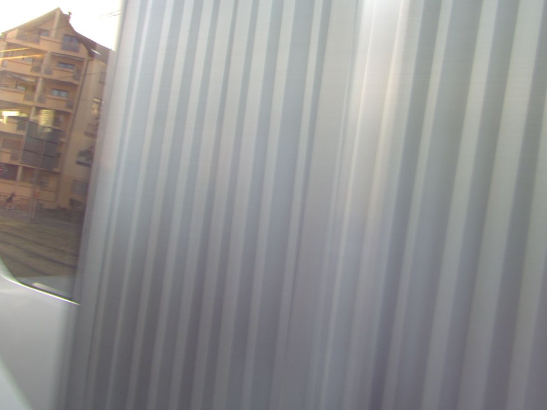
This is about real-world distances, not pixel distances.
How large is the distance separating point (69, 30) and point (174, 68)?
0.51 meters

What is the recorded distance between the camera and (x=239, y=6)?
3.88 feet

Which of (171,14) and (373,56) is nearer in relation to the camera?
(373,56)

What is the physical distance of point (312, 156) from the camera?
1.11 metres

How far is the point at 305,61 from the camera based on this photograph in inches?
45.5

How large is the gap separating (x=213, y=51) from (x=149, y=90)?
0.67ft

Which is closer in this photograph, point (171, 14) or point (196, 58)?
point (196, 58)

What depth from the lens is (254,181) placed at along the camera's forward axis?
1.20 m

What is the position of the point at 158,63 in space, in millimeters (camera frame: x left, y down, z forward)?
(303, -358, 1281)

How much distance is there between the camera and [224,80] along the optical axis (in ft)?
4.17

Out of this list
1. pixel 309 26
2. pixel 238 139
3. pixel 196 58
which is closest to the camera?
pixel 309 26

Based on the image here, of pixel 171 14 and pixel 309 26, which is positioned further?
pixel 171 14

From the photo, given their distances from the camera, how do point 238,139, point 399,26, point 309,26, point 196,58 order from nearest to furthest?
point 399,26 < point 309,26 < point 196,58 < point 238,139

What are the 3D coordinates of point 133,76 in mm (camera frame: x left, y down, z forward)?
(361, -321, 1258)

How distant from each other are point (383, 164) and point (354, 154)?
0.09m

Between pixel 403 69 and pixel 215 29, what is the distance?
499 mm

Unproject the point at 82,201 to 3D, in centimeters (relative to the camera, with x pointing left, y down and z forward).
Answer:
(57, -1, 146)

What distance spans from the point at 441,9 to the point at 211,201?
71 centimetres

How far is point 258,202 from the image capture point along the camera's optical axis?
3.89ft

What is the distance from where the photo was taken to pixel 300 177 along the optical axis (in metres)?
1.15

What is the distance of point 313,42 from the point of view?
1148 mm

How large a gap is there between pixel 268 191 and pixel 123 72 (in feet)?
1.94

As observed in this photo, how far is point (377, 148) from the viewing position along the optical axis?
107cm
